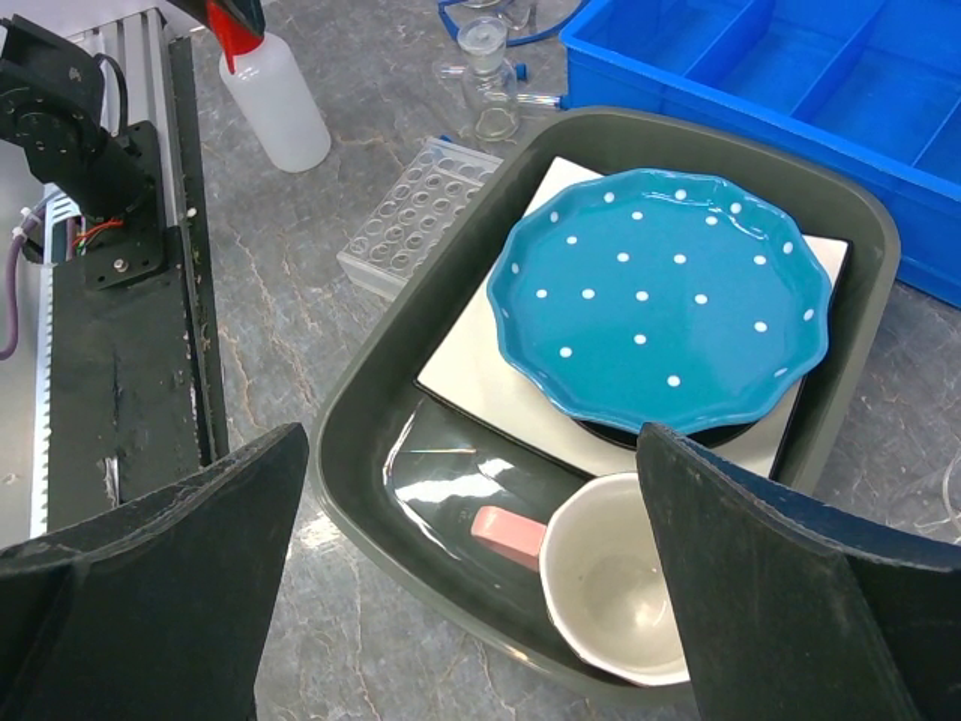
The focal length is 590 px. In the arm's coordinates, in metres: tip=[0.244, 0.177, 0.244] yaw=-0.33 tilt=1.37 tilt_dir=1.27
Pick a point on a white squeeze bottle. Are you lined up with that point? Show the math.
White squeeze bottle: pixel (262, 75)
Going straight down, the gripper lands at: (507, 546)
Offset right in the image ≈ -0.180 m
Offset up in the image ≈ 0.357 m
Image right, in the arm's axes = (cos(yaw), sin(yaw)) = (cos(-0.33), sin(-0.33)) = (0.946, -0.324)
Image up, in the arm's axes = (-sin(yaw), cos(yaw)) = (0.324, 0.946)
Move = offset right * image right + offset up * image up = -0.180 * (0.946, -0.324) + 0.357 * (0.324, 0.946) = (-0.055, 0.396) m
Goal = tip + move = (0.244, 0.177) + (-0.055, 0.396) = (0.189, 0.573) m
Length of the move = sqrt((-0.055)^2 + 0.396^2) = 0.400 m
Lined up (within 0.02 m)? 0.400 >= 0.02, so no
